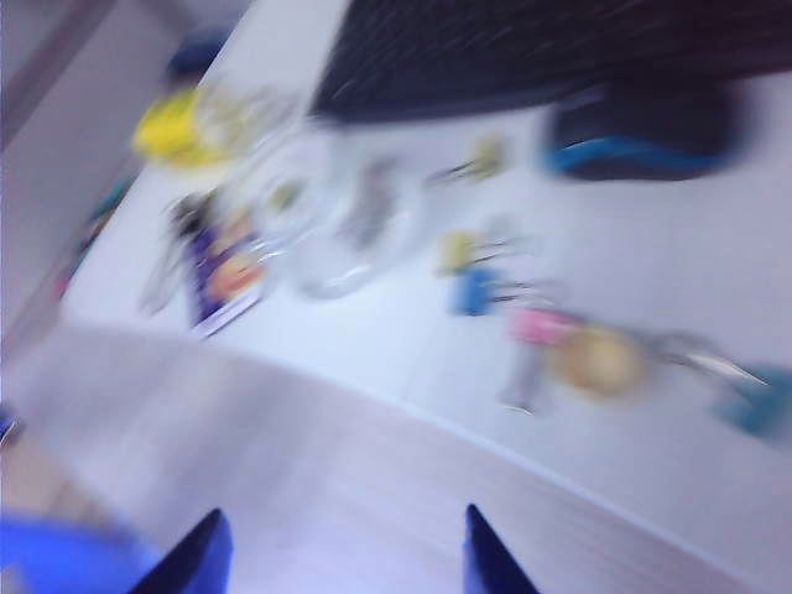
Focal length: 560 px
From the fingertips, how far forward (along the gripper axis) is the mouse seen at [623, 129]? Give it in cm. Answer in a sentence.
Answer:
Measured along the approach axis, the fingertips are short of the mouse seen at [623, 129] by 20 centimeters.
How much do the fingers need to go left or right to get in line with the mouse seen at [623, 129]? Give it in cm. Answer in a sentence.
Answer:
Laterally, the mouse seen at [623, 129] lies away from the gripper tips by 11 centimeters to the right.
